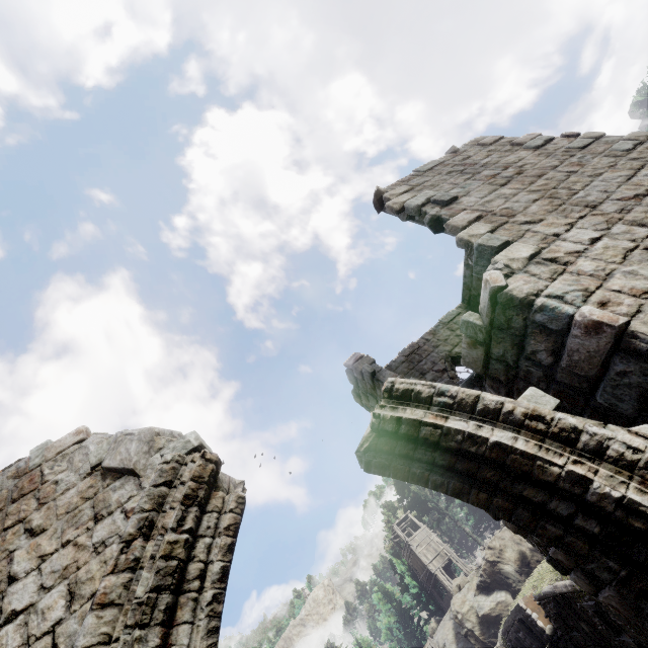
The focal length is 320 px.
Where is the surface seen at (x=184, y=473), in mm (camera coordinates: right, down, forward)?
(-1247, 1338, 2902)

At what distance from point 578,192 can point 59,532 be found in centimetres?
810

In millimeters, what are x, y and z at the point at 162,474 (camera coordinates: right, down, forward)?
(-1427, 1329, 2863)

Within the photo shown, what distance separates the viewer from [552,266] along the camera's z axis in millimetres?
4086

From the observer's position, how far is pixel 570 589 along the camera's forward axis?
11906 mm

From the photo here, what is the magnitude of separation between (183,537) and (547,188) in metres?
7.21

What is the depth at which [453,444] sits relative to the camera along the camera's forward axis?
8.77ft

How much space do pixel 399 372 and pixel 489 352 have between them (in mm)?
5900

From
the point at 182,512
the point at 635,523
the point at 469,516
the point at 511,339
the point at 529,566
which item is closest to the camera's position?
the point at 635,523

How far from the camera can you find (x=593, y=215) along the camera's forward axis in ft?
15.6

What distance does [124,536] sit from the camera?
97.9 inches

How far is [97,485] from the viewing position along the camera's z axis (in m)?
3.20

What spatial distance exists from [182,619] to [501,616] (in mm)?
33196

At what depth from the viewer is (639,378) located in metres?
3.18

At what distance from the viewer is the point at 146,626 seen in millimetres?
2145

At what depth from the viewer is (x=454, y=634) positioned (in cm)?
2761

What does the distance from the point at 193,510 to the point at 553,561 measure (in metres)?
7.25

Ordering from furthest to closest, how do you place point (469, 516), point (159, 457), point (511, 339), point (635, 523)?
point (469, 516) → point (511, 339) → point (159, 457) → point (635, 523)

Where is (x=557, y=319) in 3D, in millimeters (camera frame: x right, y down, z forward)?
(2586, -50, 3590)

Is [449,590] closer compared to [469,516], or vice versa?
[449,590]

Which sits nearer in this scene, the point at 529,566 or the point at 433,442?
the point at 433,442

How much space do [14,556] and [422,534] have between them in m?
43.7

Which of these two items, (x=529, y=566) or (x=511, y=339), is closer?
(x=511, y=339)
